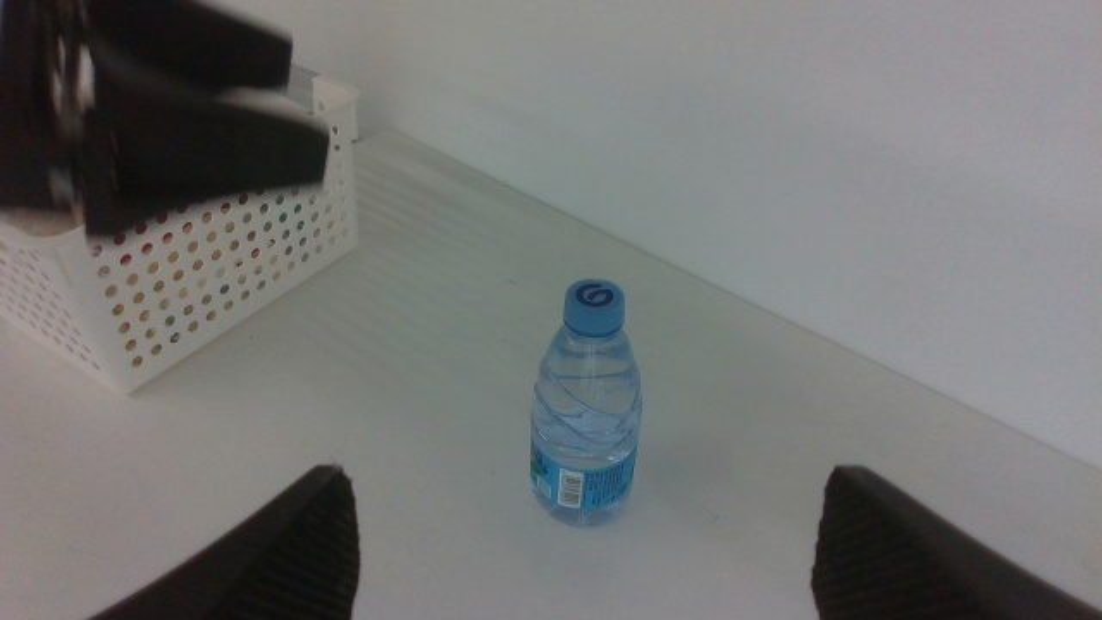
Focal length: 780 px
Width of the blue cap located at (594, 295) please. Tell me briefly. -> roughly 1.2 inches
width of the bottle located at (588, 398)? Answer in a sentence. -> It's about 2.4 inches across.
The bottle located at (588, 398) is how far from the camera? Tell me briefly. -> Depth: 16.4 inches.
